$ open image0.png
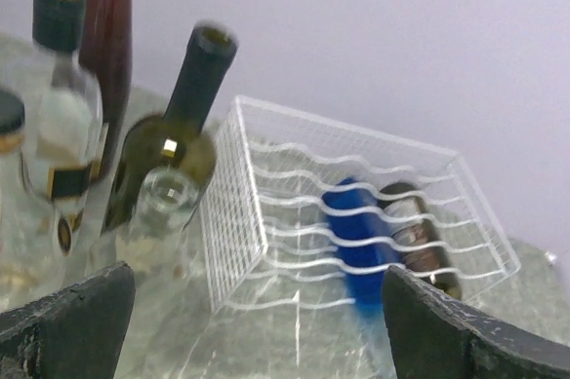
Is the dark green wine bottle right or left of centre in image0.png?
left

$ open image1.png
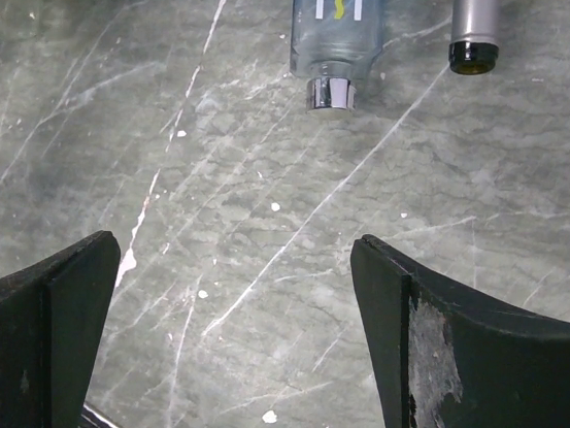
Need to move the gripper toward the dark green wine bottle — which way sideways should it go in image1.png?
right

